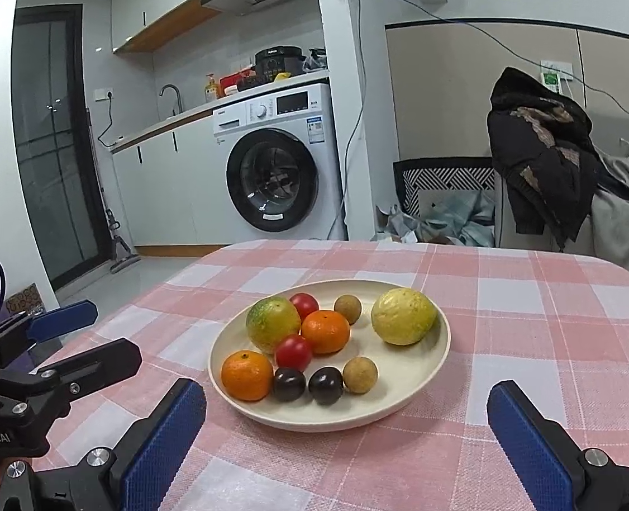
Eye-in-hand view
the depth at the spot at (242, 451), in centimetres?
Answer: approximately 19.9 centimetres
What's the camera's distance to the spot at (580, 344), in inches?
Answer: approximately 8.8 inches
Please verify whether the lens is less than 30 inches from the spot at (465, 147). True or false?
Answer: false
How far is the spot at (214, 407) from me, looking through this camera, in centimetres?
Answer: approximately 24.4 centimetres
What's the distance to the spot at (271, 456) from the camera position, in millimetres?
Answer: approximately 192 millimetres
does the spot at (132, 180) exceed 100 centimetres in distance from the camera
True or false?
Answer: true
